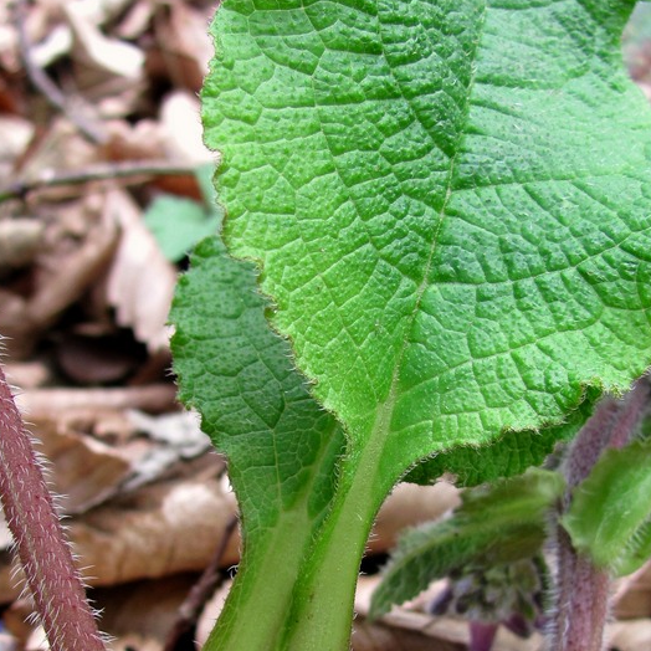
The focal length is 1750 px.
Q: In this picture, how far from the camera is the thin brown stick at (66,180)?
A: Its depth is about 500 millimetres.
